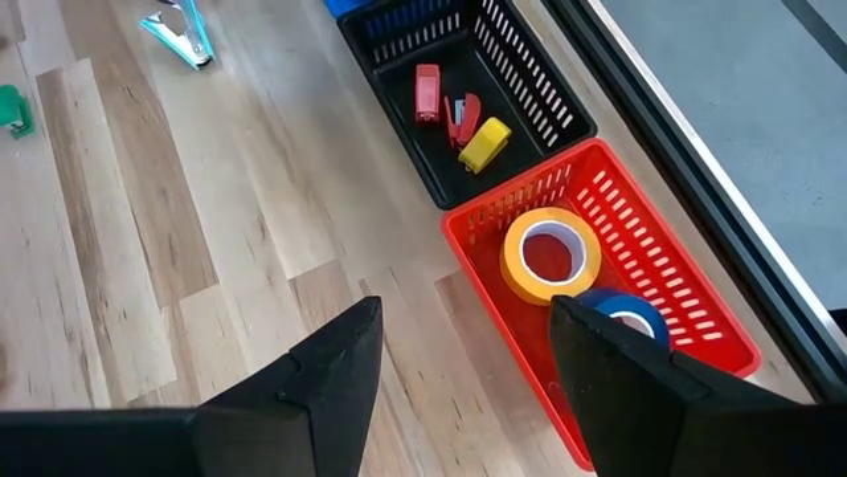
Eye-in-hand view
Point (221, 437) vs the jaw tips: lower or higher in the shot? lower
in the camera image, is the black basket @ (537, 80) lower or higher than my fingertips higher
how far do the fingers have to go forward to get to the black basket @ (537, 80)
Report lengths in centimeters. 21.9 centimeters
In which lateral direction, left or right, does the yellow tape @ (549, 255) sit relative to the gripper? right
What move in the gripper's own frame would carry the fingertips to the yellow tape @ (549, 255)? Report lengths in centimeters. right 7.3 centimeters / down 5.9 centimeters / forward 17.7 centimeters
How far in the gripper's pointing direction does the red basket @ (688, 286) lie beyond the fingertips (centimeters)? 12.1 centimeters
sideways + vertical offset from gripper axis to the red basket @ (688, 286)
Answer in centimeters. right 13.7 centimeters / down 5.5 centimeters
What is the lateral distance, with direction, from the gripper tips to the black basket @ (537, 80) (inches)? right 2.5 inches
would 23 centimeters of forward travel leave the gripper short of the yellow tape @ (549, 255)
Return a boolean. false
